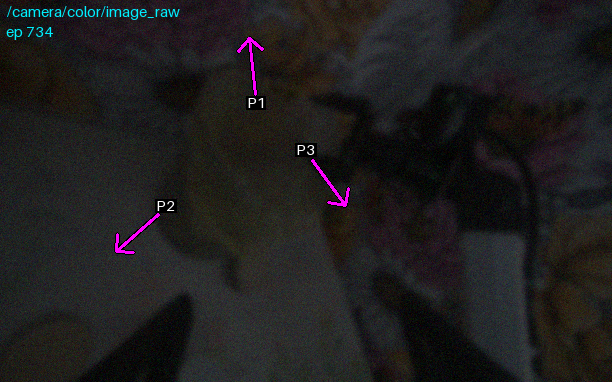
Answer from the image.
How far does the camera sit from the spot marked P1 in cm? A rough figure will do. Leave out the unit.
44
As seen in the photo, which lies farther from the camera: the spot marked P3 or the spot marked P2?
spot marked P3
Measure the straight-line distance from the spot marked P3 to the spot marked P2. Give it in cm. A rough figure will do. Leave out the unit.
69
